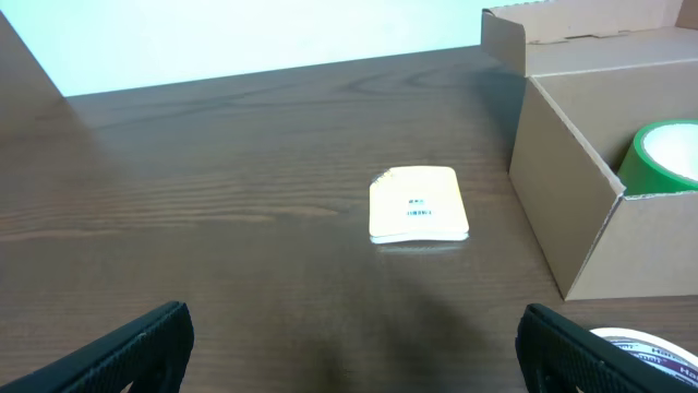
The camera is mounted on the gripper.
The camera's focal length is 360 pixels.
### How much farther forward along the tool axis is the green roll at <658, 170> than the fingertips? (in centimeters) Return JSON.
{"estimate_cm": 15.9}

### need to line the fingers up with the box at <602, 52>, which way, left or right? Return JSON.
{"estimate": "right"}

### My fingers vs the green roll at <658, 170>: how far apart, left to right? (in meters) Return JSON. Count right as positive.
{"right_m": 0.216}

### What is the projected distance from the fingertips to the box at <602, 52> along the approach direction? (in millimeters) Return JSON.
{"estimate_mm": 261}

